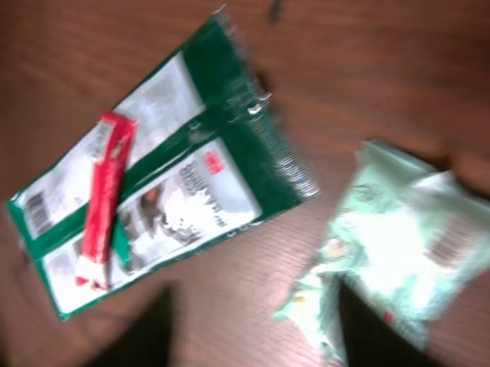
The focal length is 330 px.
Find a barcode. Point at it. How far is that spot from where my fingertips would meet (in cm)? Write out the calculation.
Where the fingertips would meet: pixel (247, 303), depth: about 9.5 cm
Barcode: pixel (37, 208), depth: about 32.7 cm
Forward = object depth - fingertip depth = 32.7 - 9.5 = 23.2 cm
Right of the fingertips: about -20.9 cm
Down from the fingertips: about -0.9 cm
Distance = sqrt(forward^2 + right^2 + down^2) = sqrt(23.2^2 + (-20.9)^2 + (-0.9)^2) = 31.2 cm
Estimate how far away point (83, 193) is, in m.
0.287
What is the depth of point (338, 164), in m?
0.200
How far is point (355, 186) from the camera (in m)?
0.191
